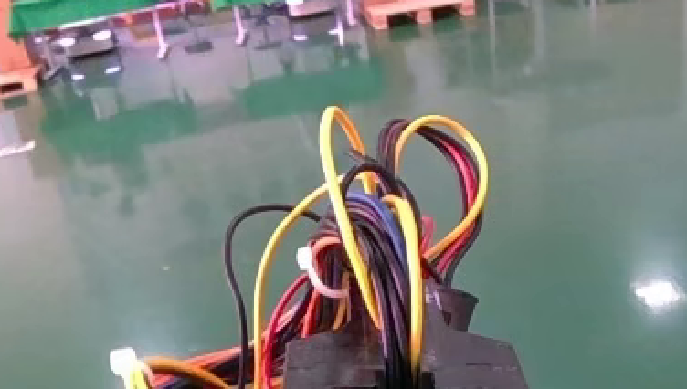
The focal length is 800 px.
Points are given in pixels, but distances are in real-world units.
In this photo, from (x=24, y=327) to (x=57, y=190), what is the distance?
138.2 centimetres

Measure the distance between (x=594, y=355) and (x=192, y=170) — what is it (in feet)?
7.848

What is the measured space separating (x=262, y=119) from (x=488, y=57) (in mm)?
1538

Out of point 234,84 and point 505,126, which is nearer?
point 505,126

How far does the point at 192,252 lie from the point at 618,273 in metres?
1.567

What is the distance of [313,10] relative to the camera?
7.064 m

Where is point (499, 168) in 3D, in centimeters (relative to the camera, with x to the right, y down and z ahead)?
(67.0, -10.1, 347.3)

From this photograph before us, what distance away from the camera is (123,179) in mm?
3984

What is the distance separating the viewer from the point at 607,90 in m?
4.219

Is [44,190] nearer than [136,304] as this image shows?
No

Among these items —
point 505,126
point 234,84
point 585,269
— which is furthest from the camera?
point 234,84

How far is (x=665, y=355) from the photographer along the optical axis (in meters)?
2.092

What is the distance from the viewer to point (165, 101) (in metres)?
5.281

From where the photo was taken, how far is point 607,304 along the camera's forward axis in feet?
7.760

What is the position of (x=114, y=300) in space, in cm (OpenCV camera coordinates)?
(-81.3, 37.9, 279.9)

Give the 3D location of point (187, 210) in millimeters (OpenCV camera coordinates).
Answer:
(-684, 79, 3509)

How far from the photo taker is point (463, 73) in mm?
4913

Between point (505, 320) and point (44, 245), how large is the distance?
2008 mm

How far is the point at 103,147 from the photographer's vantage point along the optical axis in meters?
4.544

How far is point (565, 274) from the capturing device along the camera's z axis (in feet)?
8.386

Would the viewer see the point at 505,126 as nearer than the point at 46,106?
Yes

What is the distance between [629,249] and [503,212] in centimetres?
54.0

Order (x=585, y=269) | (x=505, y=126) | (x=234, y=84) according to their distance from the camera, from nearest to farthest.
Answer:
1. (x=585, y=269)
2. (x=505, y=126)
3. (x=234, y=84)
